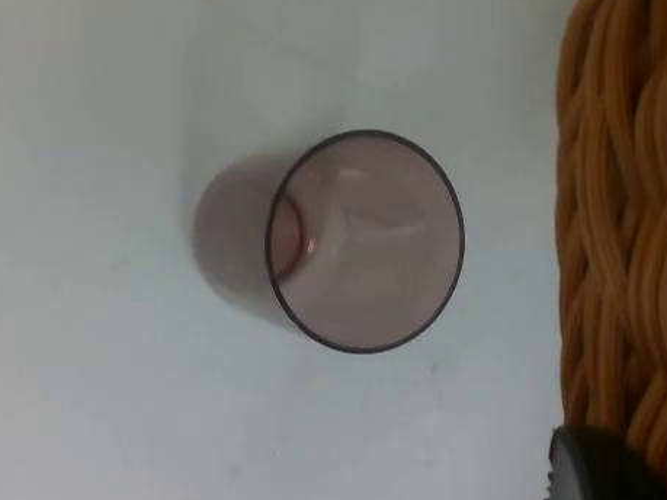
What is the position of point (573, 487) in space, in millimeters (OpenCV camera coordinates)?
(33, 33, 125)

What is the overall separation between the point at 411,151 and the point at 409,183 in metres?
0.019

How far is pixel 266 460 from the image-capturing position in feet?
1.213

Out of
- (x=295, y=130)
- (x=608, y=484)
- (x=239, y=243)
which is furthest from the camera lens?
(x=295, y=130)

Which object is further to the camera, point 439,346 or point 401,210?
point 439,346

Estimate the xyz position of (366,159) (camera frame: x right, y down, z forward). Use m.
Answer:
(0.011, -0.031, 0.305)

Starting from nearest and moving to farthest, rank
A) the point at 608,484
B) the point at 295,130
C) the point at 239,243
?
1. the point at 608,484
2. the point at 239,243
3. the point at 295,130

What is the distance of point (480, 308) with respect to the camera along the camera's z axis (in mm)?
416

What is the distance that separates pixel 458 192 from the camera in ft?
1.347

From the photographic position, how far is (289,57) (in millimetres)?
371

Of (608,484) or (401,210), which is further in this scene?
(401,210)

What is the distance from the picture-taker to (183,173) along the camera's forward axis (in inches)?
13.84

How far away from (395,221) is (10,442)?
16.2 centimetres

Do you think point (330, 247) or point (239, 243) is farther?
point (330, 247)

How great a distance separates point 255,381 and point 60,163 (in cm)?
11.7

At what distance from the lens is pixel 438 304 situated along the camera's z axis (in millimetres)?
283

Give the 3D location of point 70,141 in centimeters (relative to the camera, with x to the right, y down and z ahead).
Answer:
(-9.9, -4.1, 33.2)

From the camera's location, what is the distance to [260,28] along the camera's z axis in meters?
0.365

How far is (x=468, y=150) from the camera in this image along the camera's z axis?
1.353 ft

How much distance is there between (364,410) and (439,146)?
12.3 cm

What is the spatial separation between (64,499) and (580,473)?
10.02 inches

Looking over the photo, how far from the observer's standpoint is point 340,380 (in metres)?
0.385

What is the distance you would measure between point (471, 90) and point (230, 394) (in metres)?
0.177
